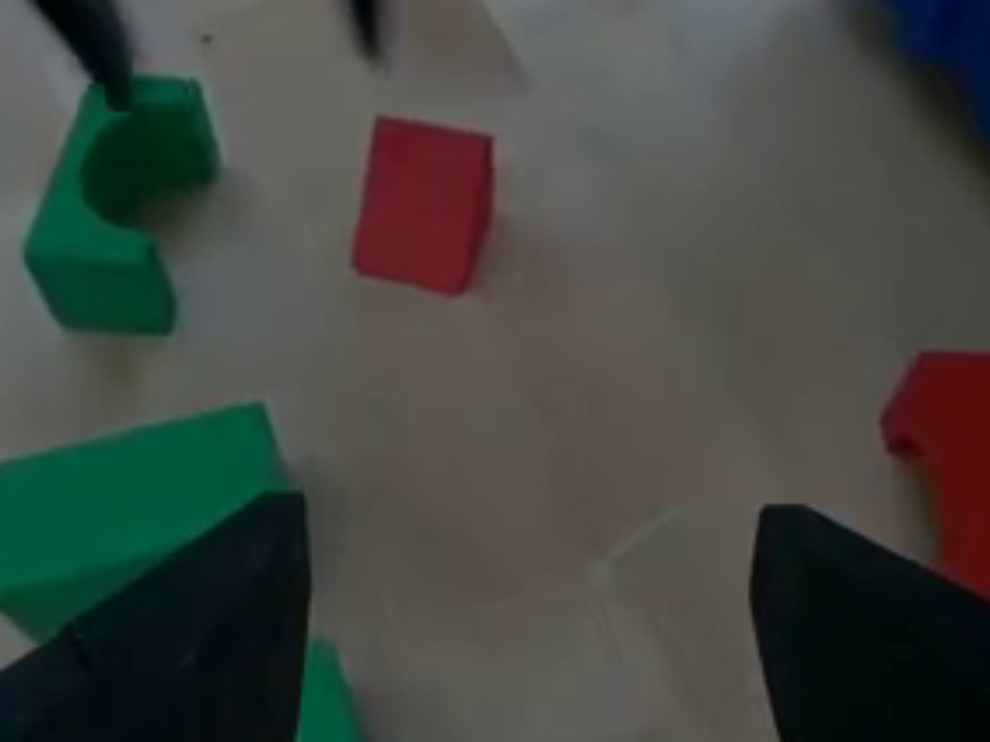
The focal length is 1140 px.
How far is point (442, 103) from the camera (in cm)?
32.6
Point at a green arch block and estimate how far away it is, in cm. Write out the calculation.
Position in the image: (138, 155)
Opposite edges: (84, 332), (160, 77)
Span in pixels = sqrt((160 - 84)^2 + (332 - 77)^2) = 266 px
Actual span ≈ 6.8 cm
Depth = focal length * actual span / span in pixels = 1140 * 6.8 / 266 = 29.1 cm
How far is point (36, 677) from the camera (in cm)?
7.0
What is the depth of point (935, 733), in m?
0.07
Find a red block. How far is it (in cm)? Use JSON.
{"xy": [984, 418], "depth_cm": 23.1}
